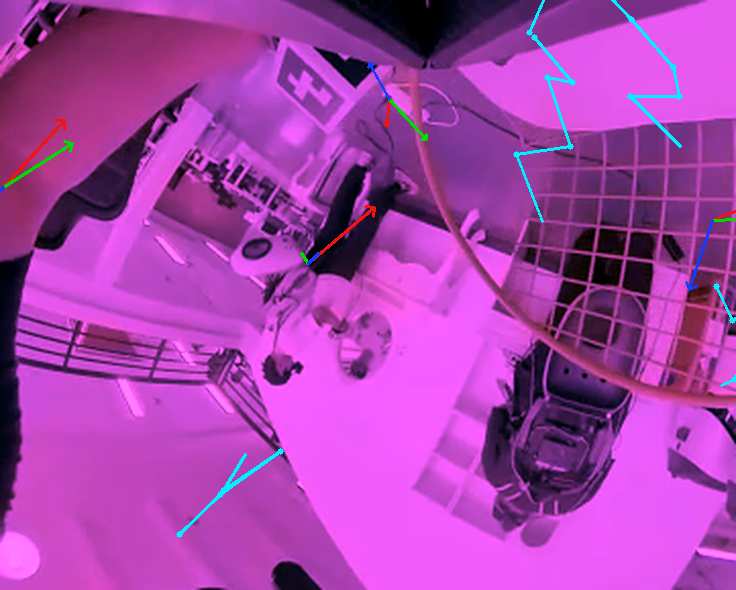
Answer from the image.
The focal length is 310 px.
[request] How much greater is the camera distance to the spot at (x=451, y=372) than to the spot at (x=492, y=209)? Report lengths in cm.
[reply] 40 cm
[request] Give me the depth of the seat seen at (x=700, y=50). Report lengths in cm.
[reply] 12 cm
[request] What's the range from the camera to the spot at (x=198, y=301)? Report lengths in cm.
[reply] 472 cm
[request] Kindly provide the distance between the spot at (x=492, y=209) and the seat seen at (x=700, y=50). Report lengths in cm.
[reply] 166 cm
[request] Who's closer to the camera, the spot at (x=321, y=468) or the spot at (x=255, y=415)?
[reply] the spot at (x=321, y=468)
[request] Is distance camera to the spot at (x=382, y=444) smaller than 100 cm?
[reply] no
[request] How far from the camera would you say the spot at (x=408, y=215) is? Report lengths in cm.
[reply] 240 cm
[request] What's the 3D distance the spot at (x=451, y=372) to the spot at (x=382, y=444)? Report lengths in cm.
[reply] 74 cm
